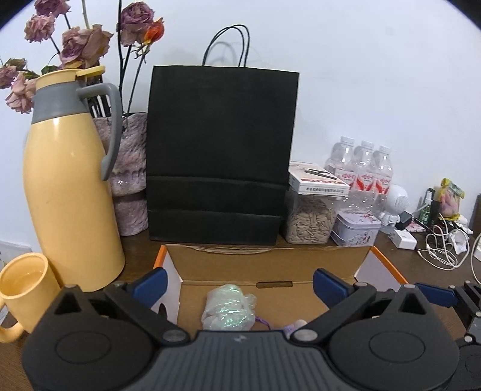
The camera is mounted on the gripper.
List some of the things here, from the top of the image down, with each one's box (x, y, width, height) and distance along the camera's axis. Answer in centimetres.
yellow thermos jug: [23, 66, 102, 225]; 20.2 cm
black paper bag: [146, 66, 153, 179]; 36.0 cm
stone flower vase: [93, 112, 55, 124]; 36.1 cm
clear plastic water bottle: [324, 136, 31, 49]; 46.8 cm
clear plastic water bottle: [346, 140, 32, 52]; 47.6 cm
clear plastic water bottle: [373, 146, 20, 48]; 47.5 cm
clear sunflower seed container: [282, 162, 67, 82]; 40.2 cm
white power adapter: [389, 230, 28, 20]; 44.6 cm
open cardboard box: [152, 244, 255, 92]; 33.4 cm
iridescent plastic wrapped item: [201, 284, 55, 47]; 23.1 cm

